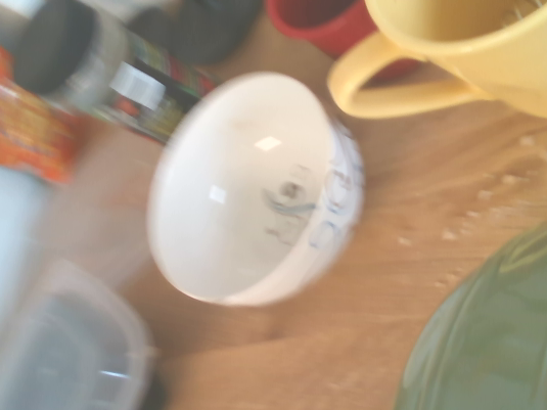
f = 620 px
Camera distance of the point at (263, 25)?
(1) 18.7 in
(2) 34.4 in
1
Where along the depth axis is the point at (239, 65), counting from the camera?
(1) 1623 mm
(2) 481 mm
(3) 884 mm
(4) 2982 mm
2
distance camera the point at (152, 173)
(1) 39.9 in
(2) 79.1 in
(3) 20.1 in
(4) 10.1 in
3
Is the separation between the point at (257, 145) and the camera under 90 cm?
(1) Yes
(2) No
1
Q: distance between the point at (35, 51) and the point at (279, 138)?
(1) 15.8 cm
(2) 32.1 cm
1
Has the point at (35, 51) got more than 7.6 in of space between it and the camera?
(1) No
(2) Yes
2
